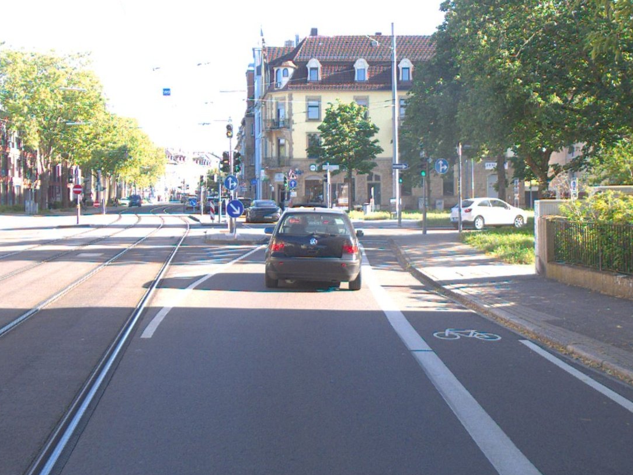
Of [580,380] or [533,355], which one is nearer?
[580,380]

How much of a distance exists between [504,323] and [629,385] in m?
4.12

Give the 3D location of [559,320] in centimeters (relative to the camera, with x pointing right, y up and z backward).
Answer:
(306, -99, -1197)

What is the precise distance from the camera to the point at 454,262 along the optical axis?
22.5 m

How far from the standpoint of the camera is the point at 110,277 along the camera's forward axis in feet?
59.5

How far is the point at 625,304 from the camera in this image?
13.3 metres

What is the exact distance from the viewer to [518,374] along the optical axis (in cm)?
865

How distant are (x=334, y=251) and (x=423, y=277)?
4.46 metres

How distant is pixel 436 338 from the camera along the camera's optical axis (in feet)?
35.3

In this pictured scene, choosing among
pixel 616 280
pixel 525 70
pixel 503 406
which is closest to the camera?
pixel 503 406

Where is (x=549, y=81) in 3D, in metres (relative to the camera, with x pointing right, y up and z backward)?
(6.58, 4.19, -26.54)

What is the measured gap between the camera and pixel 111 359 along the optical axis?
9.20 metres

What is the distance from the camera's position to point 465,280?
1786 centimetres

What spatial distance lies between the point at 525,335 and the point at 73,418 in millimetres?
6286

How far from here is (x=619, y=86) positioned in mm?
24662

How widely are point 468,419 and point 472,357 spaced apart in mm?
2805

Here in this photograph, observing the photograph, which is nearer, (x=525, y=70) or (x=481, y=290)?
(x=481, y=290)

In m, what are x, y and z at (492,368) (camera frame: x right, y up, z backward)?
(1.67, -1.18, -9.02)

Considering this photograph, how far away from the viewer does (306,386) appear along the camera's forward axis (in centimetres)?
791

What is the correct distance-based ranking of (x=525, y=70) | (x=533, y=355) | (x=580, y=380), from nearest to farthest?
(x=580, y=380)
(x=533, y=355)
(x=525, y=70)

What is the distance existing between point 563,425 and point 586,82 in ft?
81.4

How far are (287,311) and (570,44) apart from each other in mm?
16002

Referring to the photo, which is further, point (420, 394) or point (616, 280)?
point (616, 280)
